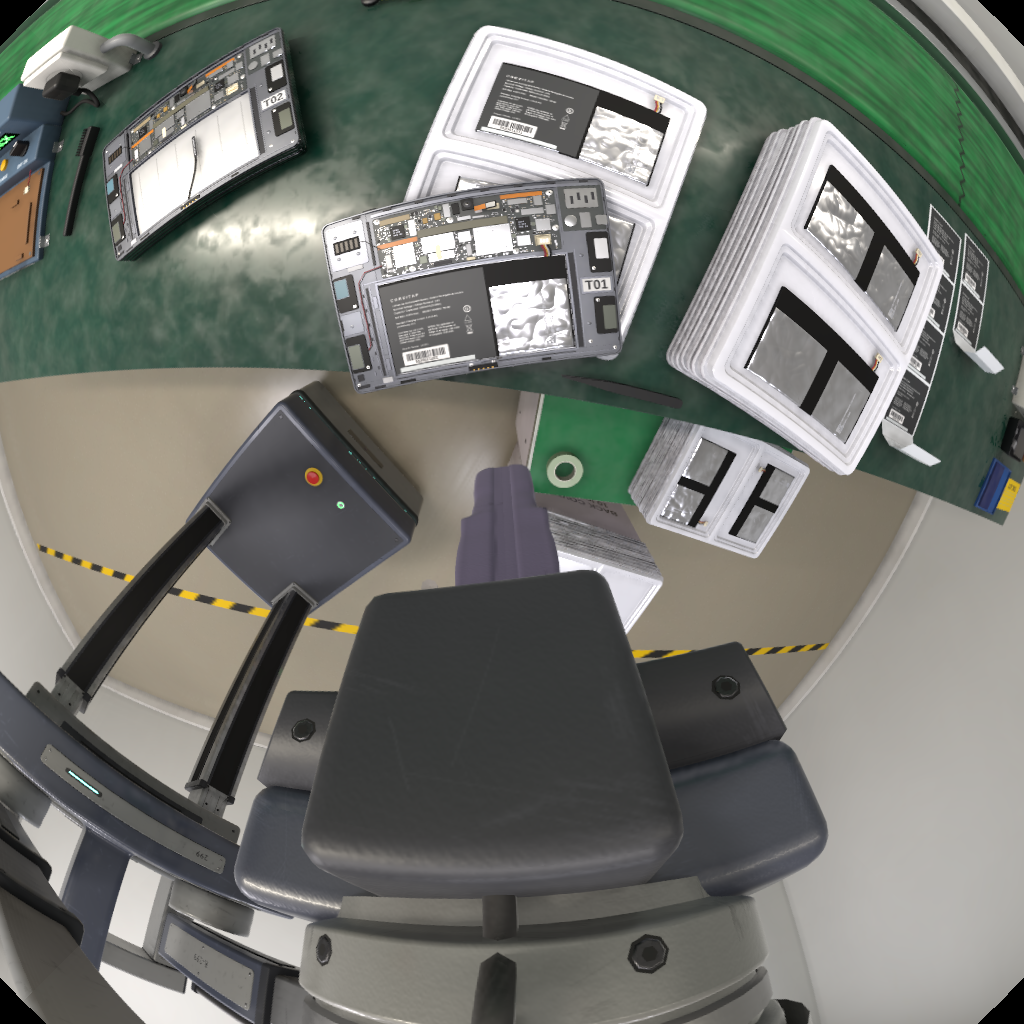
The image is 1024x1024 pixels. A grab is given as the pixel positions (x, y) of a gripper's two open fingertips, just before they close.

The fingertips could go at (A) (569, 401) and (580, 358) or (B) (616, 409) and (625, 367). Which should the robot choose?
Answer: B

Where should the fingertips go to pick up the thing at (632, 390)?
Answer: [[615, 404], [624, 371]]

